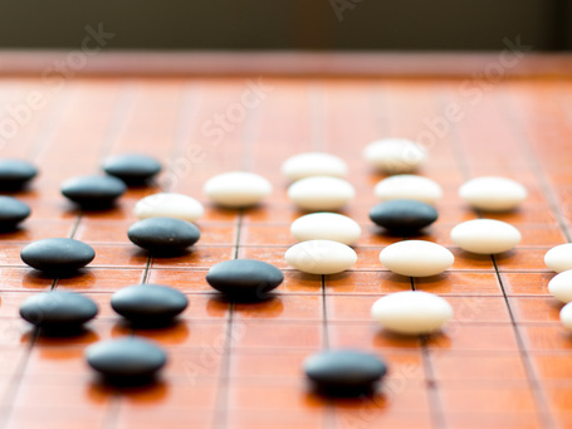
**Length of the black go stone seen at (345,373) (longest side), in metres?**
It measures roughly 0.021 meters.

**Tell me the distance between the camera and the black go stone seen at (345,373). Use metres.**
The depth is 0.510 meters.

